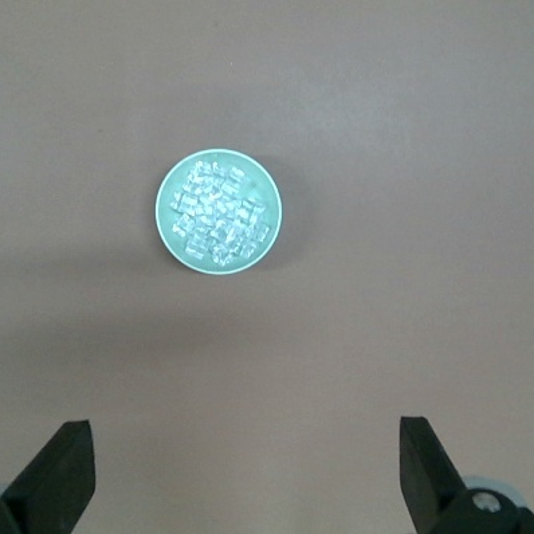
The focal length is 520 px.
> camera image wise should i go up or down to be aiming at the ice located at column 218, row 214
Up in the wrist-cam view.
> Along the approach direction, how far is the ice located at column 218, row 214 past the fingertips?
Roughly 42.7 centimetres.
> The ice located at column 218, row 214 sits on which side of the fingers, left or right?
I'd say left.
